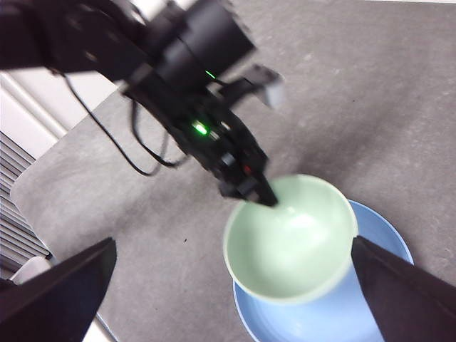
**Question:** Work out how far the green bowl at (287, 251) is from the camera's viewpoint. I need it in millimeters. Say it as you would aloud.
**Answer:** Three hundred thirty-six millimetres

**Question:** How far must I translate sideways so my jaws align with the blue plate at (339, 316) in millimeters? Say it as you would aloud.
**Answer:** Right by one hundred fourteen millimetres

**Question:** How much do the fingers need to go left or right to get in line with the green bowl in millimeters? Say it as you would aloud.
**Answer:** Right by fifty-six millimetres

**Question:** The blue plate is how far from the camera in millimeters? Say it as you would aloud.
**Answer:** Three hundred fifty millimetres

